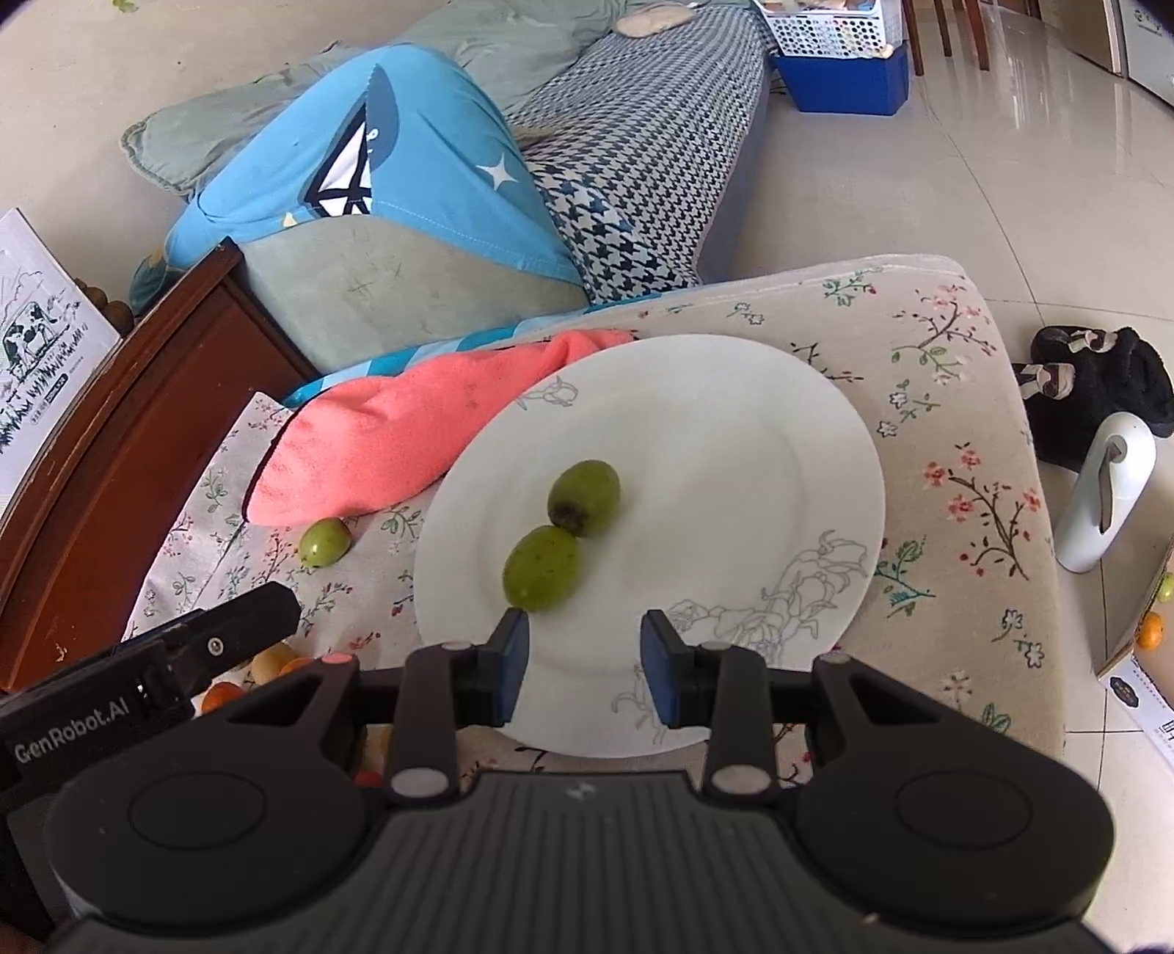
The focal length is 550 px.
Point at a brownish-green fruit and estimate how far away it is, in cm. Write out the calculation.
Position in the image: (585, 494)
Edges: (555, 481), (617, 512)
Size in the image = sqrt((617 - 555)^2 + (512 - 481)^2) = 69 px
True size ≈ 2.9 cm
Distance = focal length * true size / size in the image = 550 * 2.9 / 69 = 23.1 cm
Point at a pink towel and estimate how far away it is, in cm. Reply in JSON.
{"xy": [373, 442], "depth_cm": 31.9}
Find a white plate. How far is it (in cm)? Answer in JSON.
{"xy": [748, 528], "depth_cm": 20.5}
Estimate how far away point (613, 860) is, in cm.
4.5
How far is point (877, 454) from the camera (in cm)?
20.4
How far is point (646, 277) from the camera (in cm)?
47.9
